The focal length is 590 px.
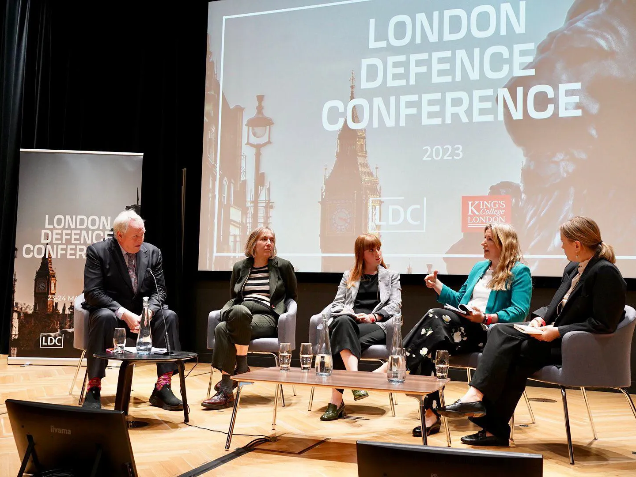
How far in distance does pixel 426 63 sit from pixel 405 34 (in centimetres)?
35

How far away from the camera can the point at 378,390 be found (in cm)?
247

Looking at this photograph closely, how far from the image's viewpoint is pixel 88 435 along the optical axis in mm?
1629

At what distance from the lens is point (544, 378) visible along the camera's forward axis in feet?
9.44

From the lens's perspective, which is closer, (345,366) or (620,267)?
(345,366)

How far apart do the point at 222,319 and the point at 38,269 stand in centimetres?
243

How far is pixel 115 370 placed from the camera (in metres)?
5.24

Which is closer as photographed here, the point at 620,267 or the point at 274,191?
the point at 620,267

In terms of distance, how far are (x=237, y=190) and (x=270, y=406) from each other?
2.48 m

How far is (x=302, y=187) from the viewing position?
550 centimetres

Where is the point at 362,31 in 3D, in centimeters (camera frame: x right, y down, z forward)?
(41, -189, 536)

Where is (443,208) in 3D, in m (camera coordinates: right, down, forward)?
(1.07, -0.26, 5.02)

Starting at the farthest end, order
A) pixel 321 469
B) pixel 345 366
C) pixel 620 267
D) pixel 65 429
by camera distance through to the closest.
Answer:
1. pixel 620 267
2. pixel 345 366
3. pixel 321 469
4. pixel 65 429

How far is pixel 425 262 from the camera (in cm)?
505

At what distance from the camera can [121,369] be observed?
3159 millimetres

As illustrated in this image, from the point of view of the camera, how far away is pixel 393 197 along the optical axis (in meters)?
5.17

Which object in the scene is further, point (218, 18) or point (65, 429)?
point (218, 18)

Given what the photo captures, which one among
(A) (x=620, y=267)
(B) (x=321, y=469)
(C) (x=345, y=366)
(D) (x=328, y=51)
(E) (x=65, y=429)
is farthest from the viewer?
(D) (x=328, y=51)

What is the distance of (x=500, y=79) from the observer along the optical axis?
489 centimetres

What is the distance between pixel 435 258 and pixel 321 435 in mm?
2354

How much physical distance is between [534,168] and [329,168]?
5.81 feet

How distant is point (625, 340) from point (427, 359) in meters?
0.98

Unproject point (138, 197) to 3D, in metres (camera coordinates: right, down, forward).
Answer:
(-1.74, -0.40, 5.68)
